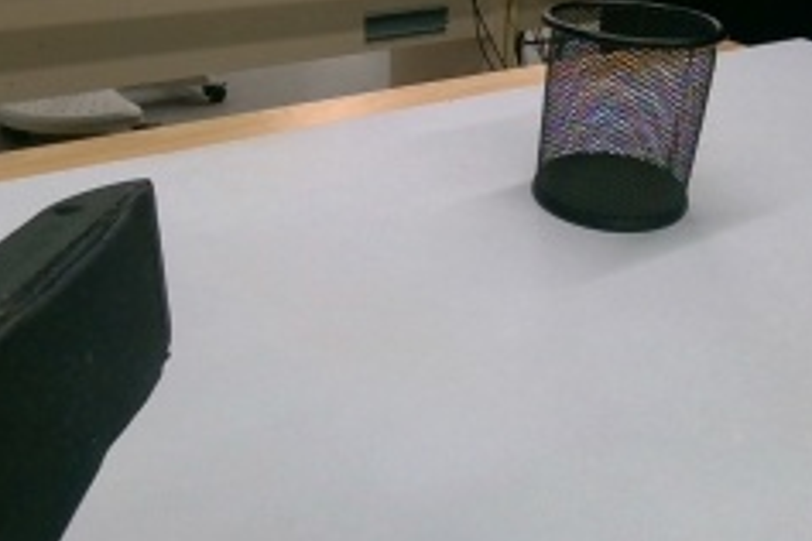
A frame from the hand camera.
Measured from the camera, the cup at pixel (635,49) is 331 mm away.
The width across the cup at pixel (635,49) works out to 76 mm.
